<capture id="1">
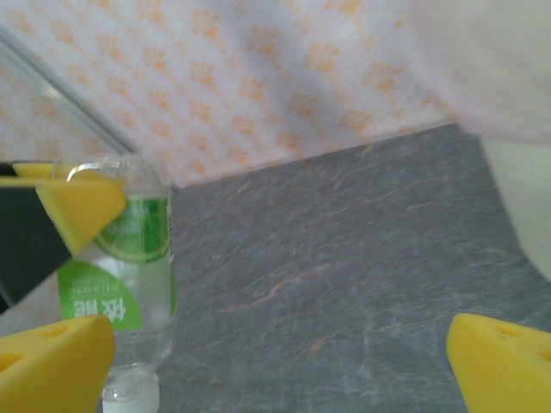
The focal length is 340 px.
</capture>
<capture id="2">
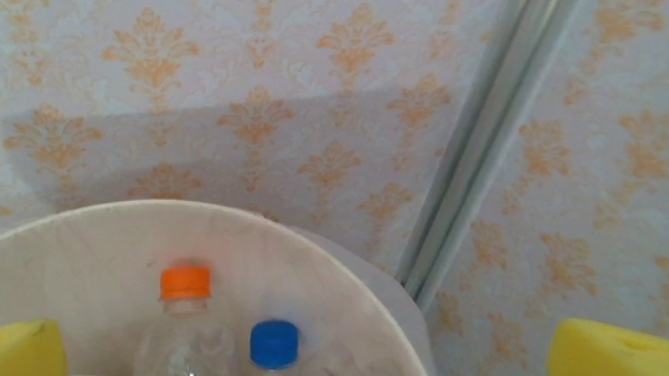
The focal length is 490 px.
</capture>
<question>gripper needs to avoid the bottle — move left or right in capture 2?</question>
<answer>right</answer>
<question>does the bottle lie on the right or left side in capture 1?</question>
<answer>left</answer>
